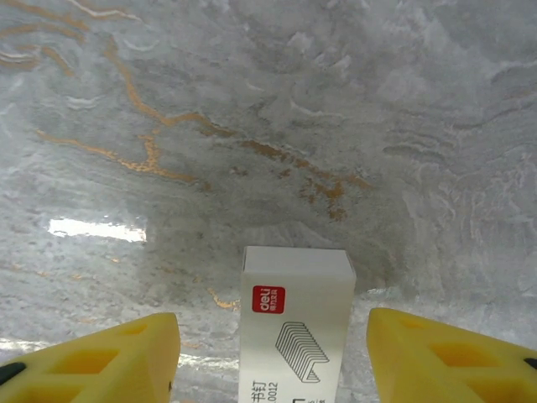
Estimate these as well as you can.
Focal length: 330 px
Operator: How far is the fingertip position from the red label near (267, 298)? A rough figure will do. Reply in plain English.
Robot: Measured at the fingertips, my distance to the red label near (267, 298) is 0.01 meters.
